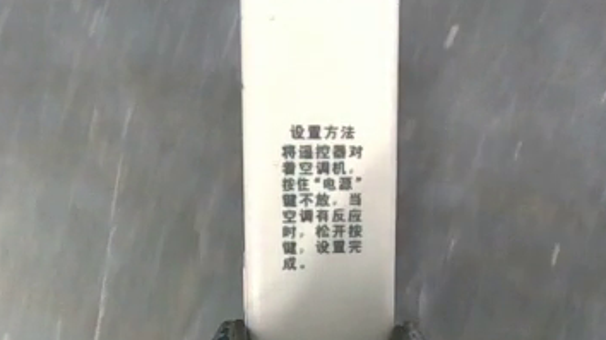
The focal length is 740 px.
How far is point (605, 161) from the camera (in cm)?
19.6
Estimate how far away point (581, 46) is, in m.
0.196
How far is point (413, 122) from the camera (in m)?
0.189
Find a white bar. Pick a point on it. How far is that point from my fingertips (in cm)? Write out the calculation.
Where the fingertips would meet: pixel (325, 335), depth: about 15.0 cm
White bar: pixel (319, 36), depth: about 13.3 cm
Ahead = object depth - fingertip depth = 13.3 - 15.0 = -1.7 cm
Right of the fingertips: about -0.1 cm
Down from the fingertips: about -5.6 cm
Distance = sqrt(ahead^2 + right^2 + down^2) = sqrt((-1.7)^2 + (-0.1)^2 + (-5.6)^2) = 5.9 cm
